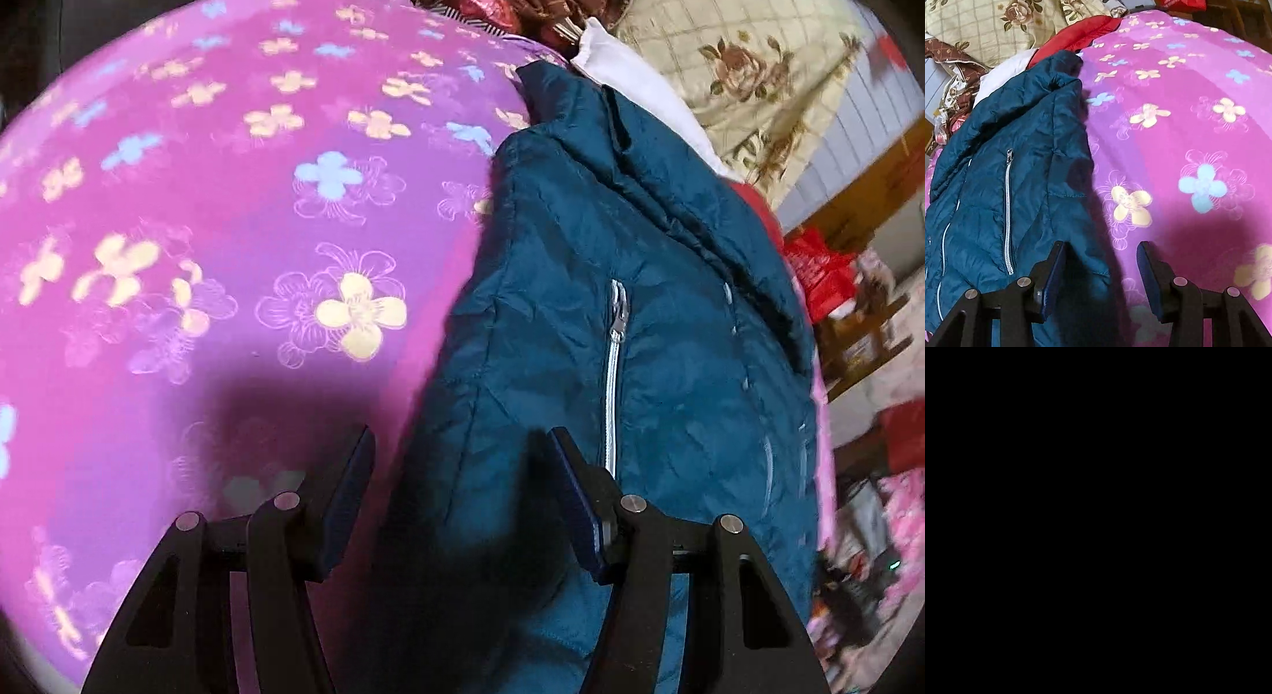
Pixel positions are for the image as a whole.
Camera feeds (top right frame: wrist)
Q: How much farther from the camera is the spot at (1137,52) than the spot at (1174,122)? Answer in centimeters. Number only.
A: 14.8
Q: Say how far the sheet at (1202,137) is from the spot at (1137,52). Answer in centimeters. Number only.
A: 28.3
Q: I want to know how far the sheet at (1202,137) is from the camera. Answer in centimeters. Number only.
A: 15.3
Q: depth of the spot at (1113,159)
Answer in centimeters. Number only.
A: 18.4
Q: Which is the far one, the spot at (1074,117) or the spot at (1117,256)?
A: spot at (1074,117)
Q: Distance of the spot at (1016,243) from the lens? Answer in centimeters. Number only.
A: 15.0
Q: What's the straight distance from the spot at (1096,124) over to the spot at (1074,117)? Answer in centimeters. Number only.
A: 3.1
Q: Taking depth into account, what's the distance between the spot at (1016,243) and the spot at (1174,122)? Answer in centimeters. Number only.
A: 19.7
